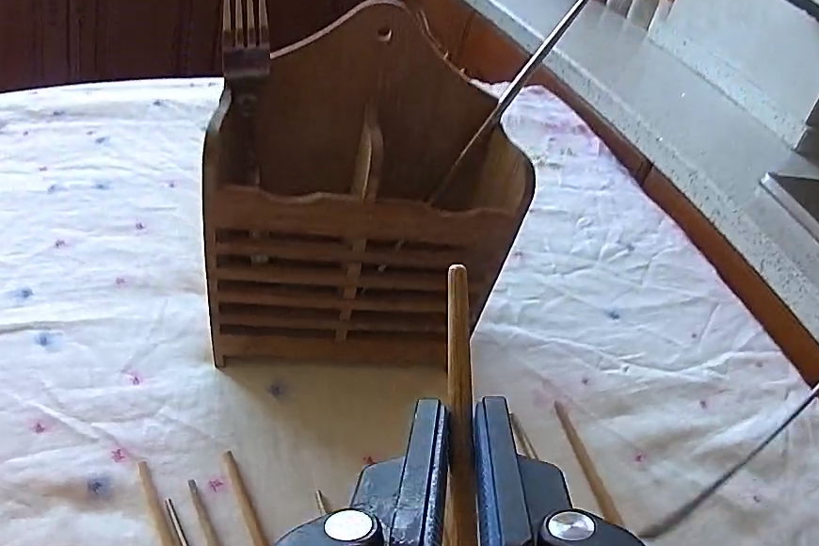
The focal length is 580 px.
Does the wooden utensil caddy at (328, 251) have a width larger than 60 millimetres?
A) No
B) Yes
B
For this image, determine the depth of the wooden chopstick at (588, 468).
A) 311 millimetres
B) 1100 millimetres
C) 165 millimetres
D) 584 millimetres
A
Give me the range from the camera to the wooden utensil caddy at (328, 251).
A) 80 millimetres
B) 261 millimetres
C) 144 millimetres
B
